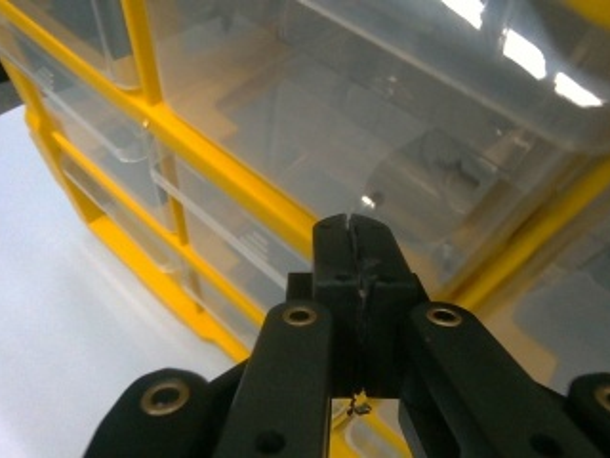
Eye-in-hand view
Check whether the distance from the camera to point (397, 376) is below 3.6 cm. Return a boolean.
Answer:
False
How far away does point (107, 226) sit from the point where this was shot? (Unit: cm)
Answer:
33.4 cm
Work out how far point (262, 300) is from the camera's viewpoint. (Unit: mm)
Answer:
200 mm
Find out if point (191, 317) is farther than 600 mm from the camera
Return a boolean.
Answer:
False
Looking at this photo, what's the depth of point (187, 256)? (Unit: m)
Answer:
0.226 m
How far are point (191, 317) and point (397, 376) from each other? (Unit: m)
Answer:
0.246 m
